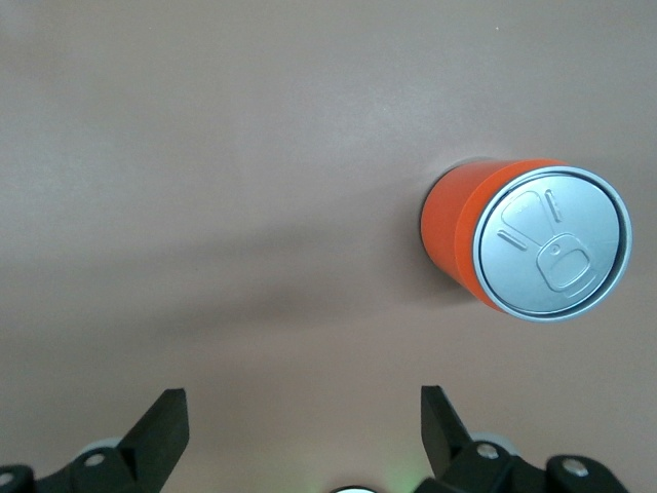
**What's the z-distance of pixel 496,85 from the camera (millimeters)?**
564 mm.

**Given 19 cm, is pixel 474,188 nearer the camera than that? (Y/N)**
N.

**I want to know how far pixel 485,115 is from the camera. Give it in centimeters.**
57.3 cm.

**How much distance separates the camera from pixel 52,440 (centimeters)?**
68.1 cm.

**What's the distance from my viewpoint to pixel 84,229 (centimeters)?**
60.8 cm.

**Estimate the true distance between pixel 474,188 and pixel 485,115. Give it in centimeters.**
18.9 cm.

